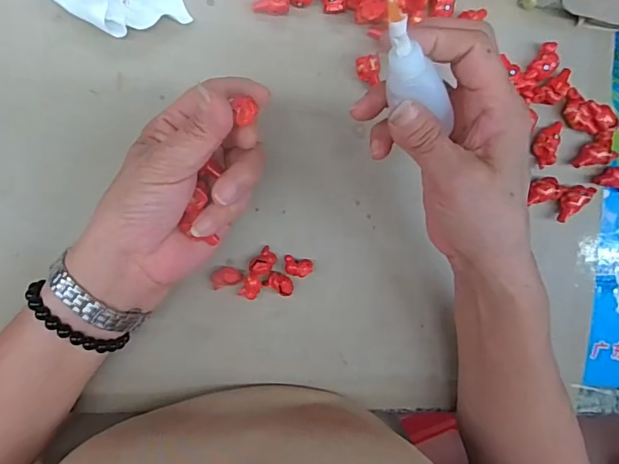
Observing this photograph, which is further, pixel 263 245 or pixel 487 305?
pixel 263 245

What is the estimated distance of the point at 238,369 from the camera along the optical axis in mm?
345

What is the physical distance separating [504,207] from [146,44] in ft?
0.803

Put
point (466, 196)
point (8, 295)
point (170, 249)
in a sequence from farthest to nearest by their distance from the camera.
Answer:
point (8, 295) > point (170, 249) > point (466, 196)

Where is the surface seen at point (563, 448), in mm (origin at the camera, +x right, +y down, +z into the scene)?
(175, 151, 335)

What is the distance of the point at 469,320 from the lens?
31.3 centimetres

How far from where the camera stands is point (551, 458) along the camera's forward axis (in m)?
0.329

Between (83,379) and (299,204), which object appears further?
(299,204)

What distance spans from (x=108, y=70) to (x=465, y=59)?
22.4cm

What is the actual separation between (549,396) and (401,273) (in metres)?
0.124

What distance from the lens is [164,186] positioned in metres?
0.242

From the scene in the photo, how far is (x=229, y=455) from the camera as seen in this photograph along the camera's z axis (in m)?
0.276

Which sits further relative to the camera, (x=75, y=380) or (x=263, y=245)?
(x=263, y=245)

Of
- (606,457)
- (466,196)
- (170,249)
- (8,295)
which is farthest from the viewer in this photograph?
(606,457)

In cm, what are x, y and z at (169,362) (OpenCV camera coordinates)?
(-10.3, 9.5, 33.0)

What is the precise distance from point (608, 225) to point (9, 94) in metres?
0.465

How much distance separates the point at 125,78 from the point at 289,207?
0.471 ft

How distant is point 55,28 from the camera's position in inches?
11.56

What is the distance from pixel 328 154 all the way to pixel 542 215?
18.3 centimetres

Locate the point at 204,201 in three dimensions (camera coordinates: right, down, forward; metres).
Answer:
(-0.063, -0.018, 0.270)

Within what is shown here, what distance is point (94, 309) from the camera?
0.850 ft

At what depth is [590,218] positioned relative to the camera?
15.41 inches

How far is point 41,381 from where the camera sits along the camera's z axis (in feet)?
0.855
